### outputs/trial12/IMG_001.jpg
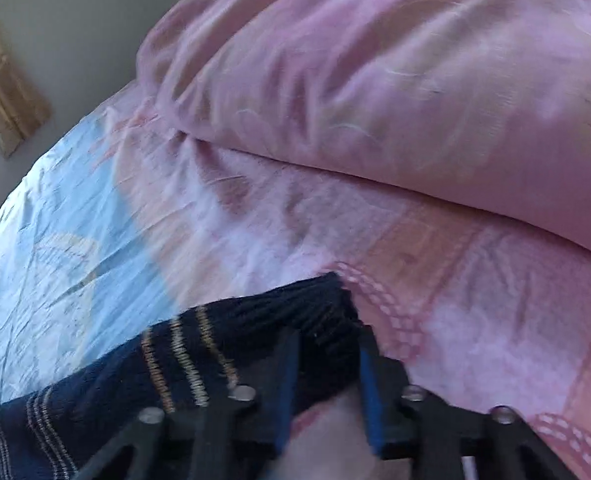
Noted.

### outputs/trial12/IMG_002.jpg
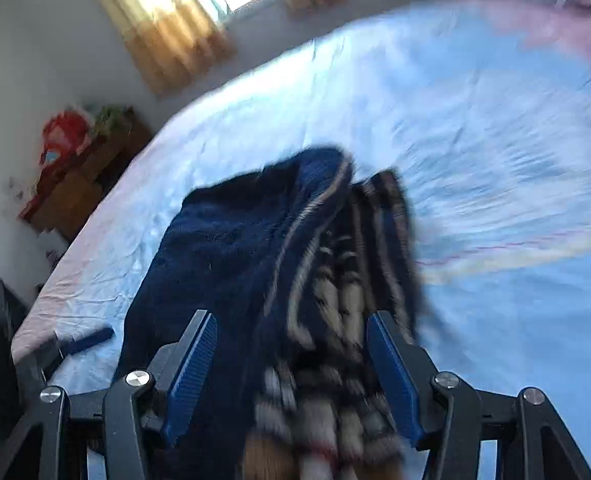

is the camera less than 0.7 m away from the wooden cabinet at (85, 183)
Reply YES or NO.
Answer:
NO
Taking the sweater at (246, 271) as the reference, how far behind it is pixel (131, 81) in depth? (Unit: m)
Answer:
1.730
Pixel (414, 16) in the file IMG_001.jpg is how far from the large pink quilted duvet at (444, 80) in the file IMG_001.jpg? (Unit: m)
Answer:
0.037
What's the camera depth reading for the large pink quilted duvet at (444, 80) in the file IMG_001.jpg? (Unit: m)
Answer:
0.097
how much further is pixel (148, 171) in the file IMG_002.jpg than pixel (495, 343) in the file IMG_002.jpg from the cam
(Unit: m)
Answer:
0.665
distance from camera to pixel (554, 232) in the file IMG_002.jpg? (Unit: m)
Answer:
0.157
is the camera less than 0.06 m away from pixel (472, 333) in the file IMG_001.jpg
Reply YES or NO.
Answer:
NO
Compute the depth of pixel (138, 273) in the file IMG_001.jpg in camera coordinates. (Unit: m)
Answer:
0.200
